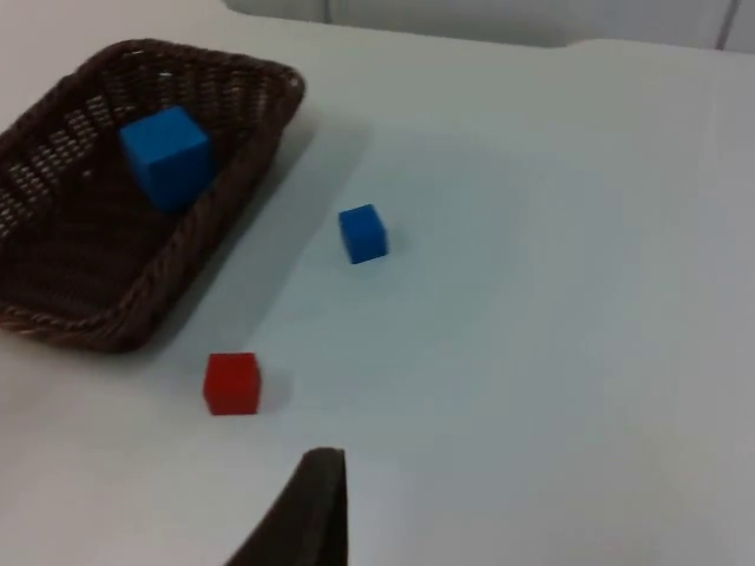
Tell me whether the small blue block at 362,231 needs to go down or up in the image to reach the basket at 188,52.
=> up
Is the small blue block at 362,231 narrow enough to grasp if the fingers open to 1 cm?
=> no
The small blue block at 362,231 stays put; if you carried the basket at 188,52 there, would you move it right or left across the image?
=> right
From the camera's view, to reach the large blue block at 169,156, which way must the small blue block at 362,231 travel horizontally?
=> left
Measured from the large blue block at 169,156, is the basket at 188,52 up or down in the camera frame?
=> up
